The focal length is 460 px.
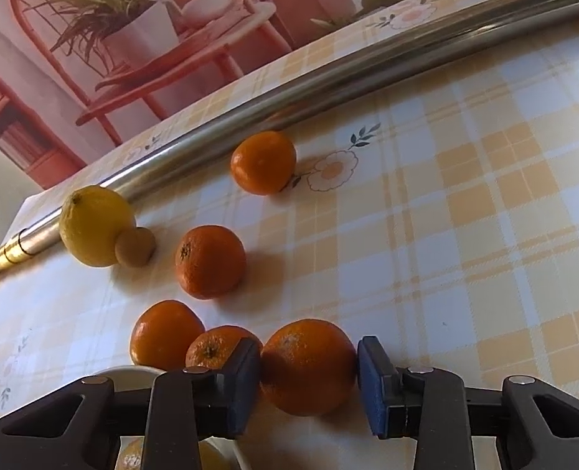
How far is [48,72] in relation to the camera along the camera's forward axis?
2.524 feet

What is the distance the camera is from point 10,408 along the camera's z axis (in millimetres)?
307

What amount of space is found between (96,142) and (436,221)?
0.87 m

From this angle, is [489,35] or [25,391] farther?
[25,391]

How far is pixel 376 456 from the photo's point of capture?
0.15 m

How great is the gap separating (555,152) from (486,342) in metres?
0.10

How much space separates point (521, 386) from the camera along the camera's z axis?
8.2cm

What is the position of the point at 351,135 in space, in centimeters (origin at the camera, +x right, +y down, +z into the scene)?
(3.7, -5.9, 27.1)

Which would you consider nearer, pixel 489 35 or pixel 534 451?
pixel 534 451

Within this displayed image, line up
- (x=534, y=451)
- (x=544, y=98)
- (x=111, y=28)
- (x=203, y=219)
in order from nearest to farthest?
(x=534, y=451), (x=544, y=98), (x=203, y=219), (x=111, y=28)

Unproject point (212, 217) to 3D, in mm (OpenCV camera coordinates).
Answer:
(-50, -11, 298)

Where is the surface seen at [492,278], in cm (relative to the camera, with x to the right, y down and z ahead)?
(7.8, 1.7, 16.8)

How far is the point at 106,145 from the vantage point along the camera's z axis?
0.91 metres

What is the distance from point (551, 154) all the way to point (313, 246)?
0.12 metres

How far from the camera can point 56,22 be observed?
0.69 meters

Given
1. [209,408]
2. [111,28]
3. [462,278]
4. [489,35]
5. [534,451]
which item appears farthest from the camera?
[111,28]

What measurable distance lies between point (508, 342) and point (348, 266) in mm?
85

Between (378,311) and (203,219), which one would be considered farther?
(203,219)

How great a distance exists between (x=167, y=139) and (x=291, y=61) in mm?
136

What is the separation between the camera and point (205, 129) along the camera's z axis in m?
0.32

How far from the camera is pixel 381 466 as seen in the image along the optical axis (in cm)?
14.7

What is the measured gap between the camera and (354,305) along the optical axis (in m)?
0.20

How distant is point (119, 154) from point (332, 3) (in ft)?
1.31
